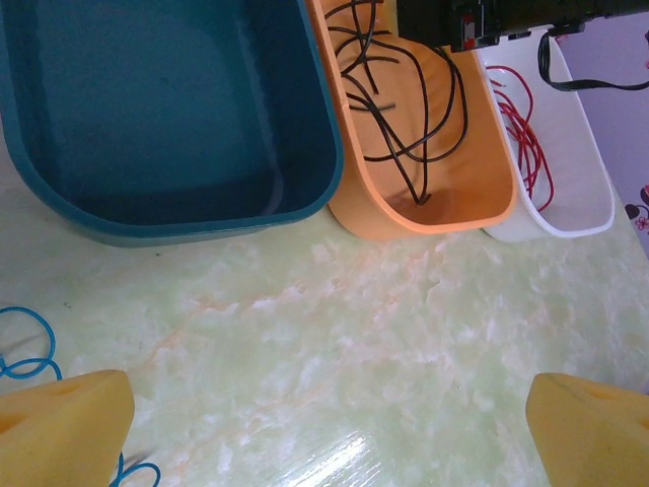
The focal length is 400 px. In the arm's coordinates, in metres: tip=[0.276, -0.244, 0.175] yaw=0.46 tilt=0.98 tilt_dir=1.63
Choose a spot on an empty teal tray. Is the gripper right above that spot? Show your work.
Empty teal tray: at (163, 122)
Spot straight below the gripper: (189, 379)
Gap right in the picture ≈ -0.039 m
Gap up in the picture ≈ 0.155 m
Picture right, in the arm's axes = (cos(yaw), sin(yaw)) = (cos(0.46), sin(0.46)) = (0.896, 0.444)
Picture up, in the arm's axes = (-sin(yaw), cos(yaw)) = (-0.444, 0.896)
Move = gap right × picture right + gap up × picture up = -0.039 × (0.896, 0.444) + 0.155 × (-0.444, 0.896) = (-0.104, 0.122) m
Goal = tip + move = (0.276, -0.244) + (-0.104, 0.122) = (0.172, -0.122) m
Distance to move = √((-0.104)² + 0.122²) = 0.160 m
Lined up (within 0.02 m)? 0.160 ≥ 0.02, so no
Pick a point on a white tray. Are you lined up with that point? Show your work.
White tray: at (578, 183)
Spot straight below the gripper: (189, 379)
Gap right in the picture ≈ 0.376 m
Gap up in the picture ≈ 0.212 m
Picture right, in the arm's axes = (cos(yaw), sin(yaw)) = (cos(0.46), sin(0.46)) = (0.896, 0.444)
Picture up, in the arm's axes = (-sin(yaw), cos(yaw)) = (-0.444, 0.896)
Move = gap right × picture right + gap up × picture up = 0.376 × (0.896, 0.444) + 0.212 × (-0.444, 0.896) = (0.243, 0.357) m
Goal = tip + move = (0.276, -0.244) + (0.243, 0.357) = (0.519, 0.113) m
Distance to move = √(0.243² + 0.357²) = 0.432 m
Lined up (within 0.02 m)? 0.432 ≥ 0.02, so no
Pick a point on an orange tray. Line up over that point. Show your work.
Orange tray: at (477, 194)
Spot straight below the gripper: (189, 379)
Gap right in the picture ≈ 0.218 m
Gap up in the picture ≈ 0.160 m
Picture right, in the arm's axes = (cos(yaw), sin(yaw)) = (cos(0.46), sin(0.46)) = (0.896, 0.444)
Picture up, in the arm's axes = (-sin(yaw), cos(yaw)) = (-0.444, 0.896)
Move = gap right × picture right + gap up × picture up = 0.218 × (0.896, 0.444) + 0.160 × (-0.444, 0.896) = (0.124, 0.240) m
Goal = tip + move = (0.276, -0.244) + (0.124, 0.240) = (0.400, -0.004) m
Distance to move = √(0.124² + 0.240²) = 0.270 m
Lined up to begin with (within 0.02 m)? 0.270 ≥ 0.02, so no
